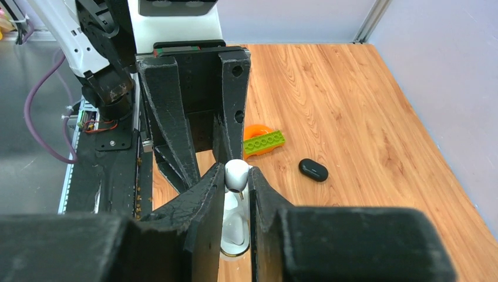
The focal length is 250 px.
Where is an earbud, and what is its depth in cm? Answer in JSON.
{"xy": [236, 174], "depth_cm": 13.4}
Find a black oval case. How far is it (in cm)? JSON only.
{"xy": [313, 170], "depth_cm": 54.1}
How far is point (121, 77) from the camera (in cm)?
46.9
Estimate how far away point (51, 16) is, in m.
0.372
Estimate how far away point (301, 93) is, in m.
0.688
